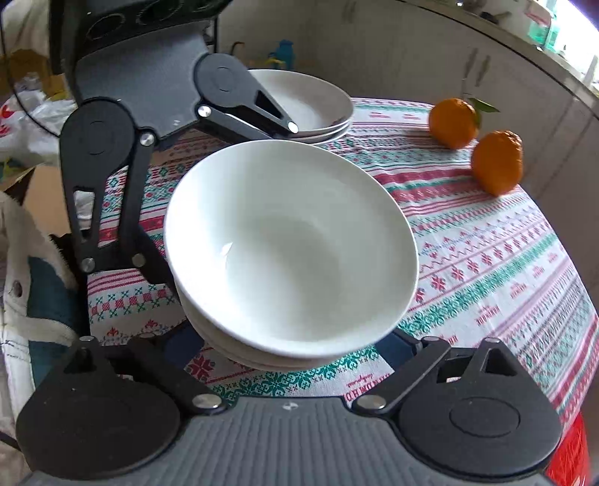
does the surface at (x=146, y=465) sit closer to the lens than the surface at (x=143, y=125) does Yes.
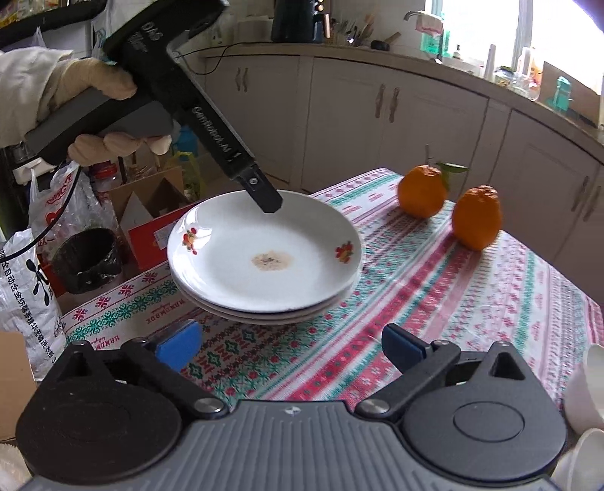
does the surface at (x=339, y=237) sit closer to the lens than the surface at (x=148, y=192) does Yes.
